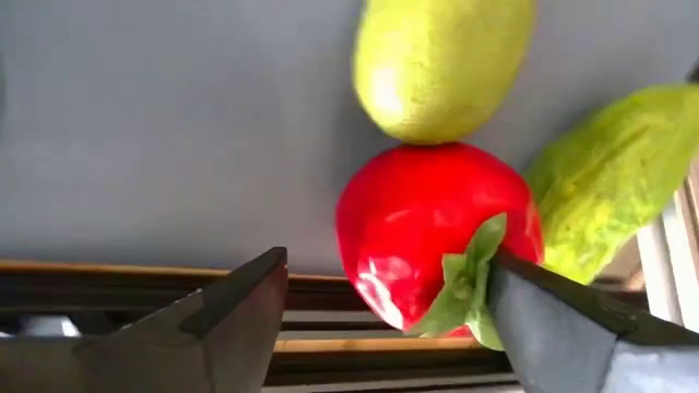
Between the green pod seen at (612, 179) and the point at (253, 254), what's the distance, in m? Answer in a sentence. The distance from the green pod seen at (612, 179) to the point at (253, 254) is 0.145 meters.
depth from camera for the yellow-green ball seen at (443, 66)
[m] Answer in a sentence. The camera sees the yellow-green ball seen at (443, 66) at a depth of 0.091 meters.
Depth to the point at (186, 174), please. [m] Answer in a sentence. In camera coordinates, the point at (186, 174) has a depth of 0.130 meters.
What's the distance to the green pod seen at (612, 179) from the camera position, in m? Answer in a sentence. The green pod seen at (612, 179) lies at roughly 0.130 meters from the camera.
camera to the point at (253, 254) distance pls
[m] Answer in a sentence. The depth of the point at (253, 254) is 0.155 meters.
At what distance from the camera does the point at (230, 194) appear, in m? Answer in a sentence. Along the camera's viewing axis, the point at (230, 194) is 0.137 meters out.
